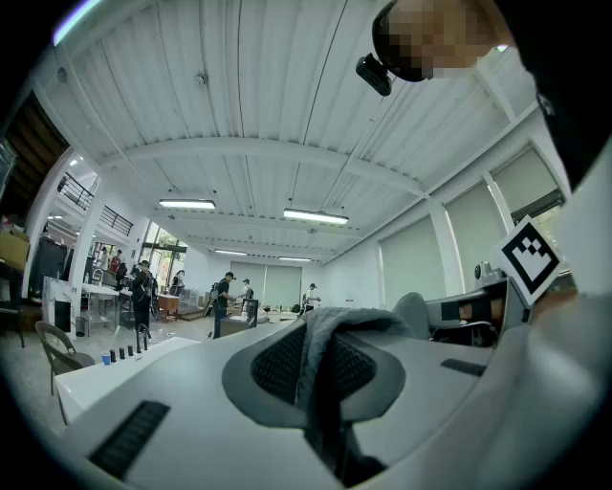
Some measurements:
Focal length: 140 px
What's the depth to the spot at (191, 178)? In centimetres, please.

195.6

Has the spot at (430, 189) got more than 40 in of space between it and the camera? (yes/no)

Yes

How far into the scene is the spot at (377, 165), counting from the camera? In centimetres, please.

177.1

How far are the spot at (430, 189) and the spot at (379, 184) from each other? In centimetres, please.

84.6

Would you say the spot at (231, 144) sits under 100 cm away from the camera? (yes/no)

No

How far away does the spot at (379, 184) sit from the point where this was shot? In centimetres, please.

212.1

